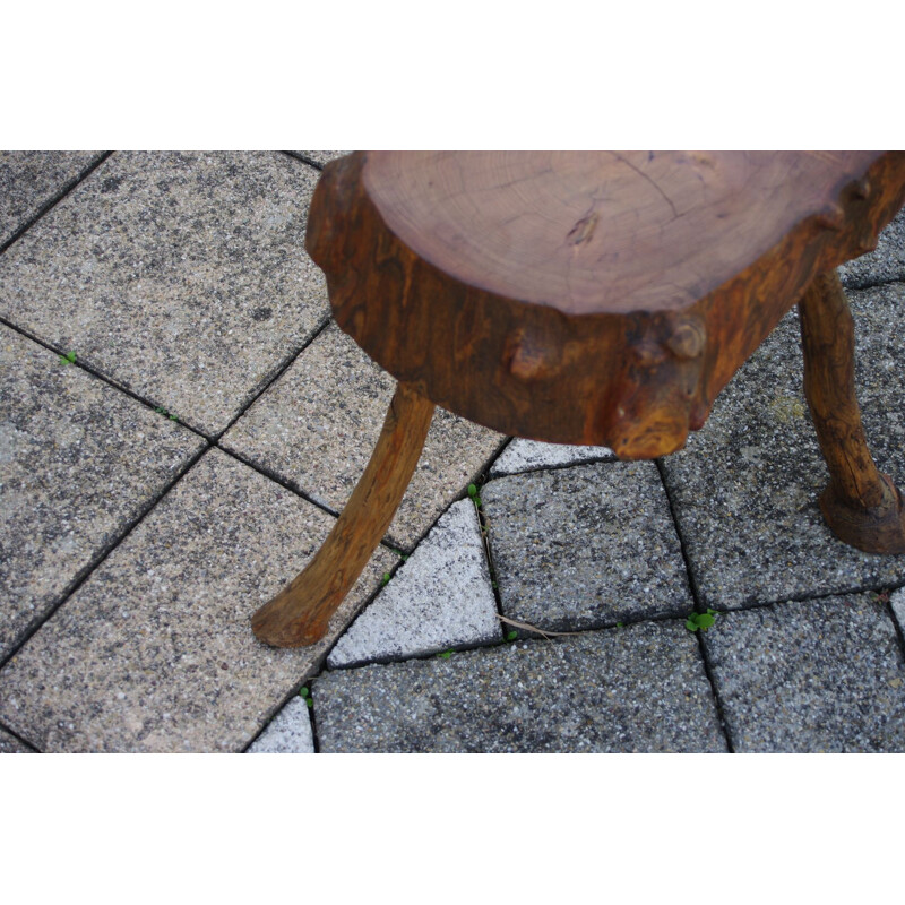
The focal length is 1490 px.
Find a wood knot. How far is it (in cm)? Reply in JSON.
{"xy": [532, 356], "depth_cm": 59.1}
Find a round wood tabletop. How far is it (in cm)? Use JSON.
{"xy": [603, 218], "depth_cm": 61.1}
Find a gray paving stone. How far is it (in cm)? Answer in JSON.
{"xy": [529, 699], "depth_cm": 79.2}
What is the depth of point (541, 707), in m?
0.79
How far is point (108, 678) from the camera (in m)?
0.79
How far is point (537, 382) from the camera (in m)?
0.60
